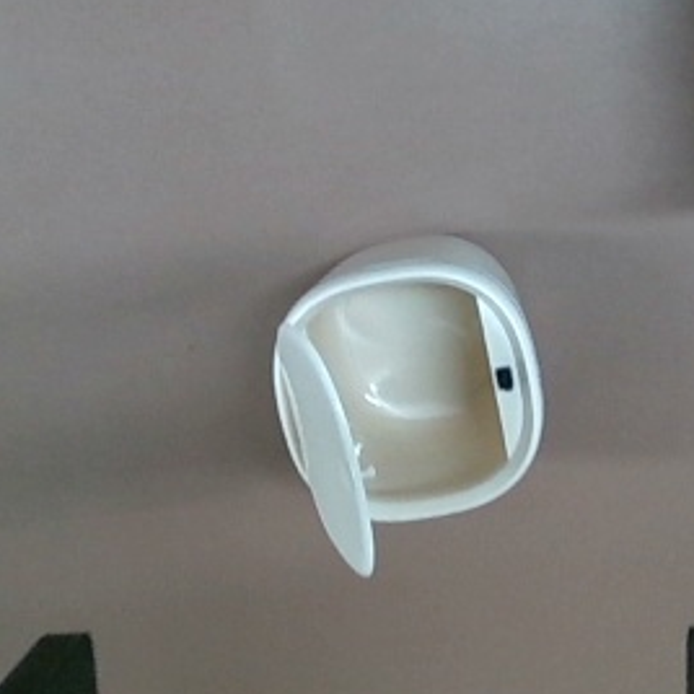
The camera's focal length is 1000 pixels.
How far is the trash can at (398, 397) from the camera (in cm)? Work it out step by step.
Physical size: about 14.1 cm
Opposite edges: (291, 451), (530, 332)
Size in the image = sqrt((530 - 291)^2 + (451 - 332)^2) = 267 px
Distance from the camera = focal length * physical size / size in the image = 1000 * 14.1 / 267 = 52.8 cm
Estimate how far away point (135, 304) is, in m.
0.643
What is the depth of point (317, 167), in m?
0.622
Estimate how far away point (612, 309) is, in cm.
63.6
